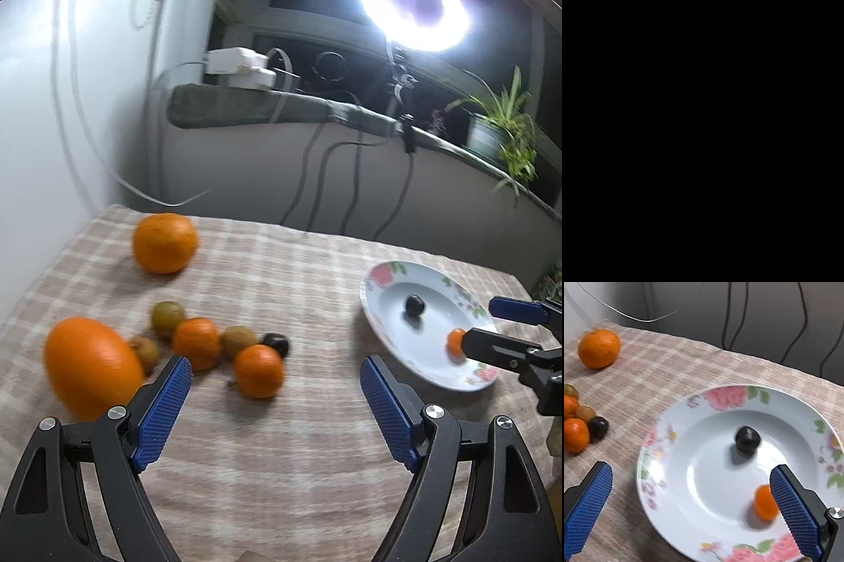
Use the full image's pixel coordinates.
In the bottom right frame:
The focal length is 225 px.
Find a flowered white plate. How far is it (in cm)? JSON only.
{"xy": [825, 427], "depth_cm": 18.4}
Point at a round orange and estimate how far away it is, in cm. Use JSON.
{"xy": [598, 347], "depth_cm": 31.4}
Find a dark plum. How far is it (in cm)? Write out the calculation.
Position in the image: (746, 439)
Edge pixels: (735, 433), (757, 447)
Apparent size = √((757 − 735)² + (447 − 433)²) = 26 px
Physical size ≈ 2.4 cm
Distance from the camera = focal length × physical size / apparent size = 225 × 2.4 / 26 = 20.8 cm
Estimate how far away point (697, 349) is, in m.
0.35
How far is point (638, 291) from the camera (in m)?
0.55
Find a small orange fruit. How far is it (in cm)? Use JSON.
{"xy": [764, 501], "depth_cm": 15.2}
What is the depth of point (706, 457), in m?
0.21
